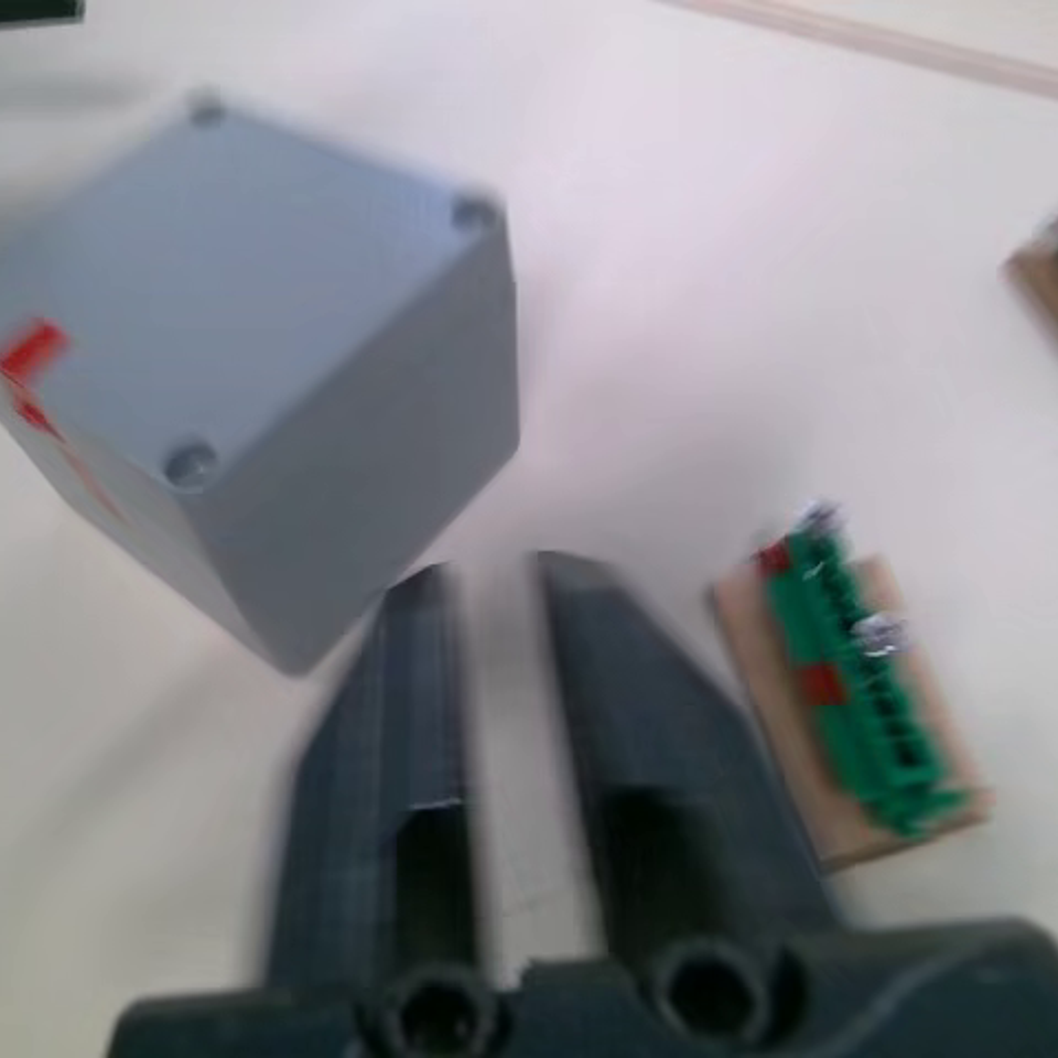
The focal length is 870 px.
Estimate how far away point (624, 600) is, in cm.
9.2
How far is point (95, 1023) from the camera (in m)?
0.127
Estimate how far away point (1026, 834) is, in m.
0.134
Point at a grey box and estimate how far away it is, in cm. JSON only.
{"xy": [311, 461], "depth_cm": 12.4}
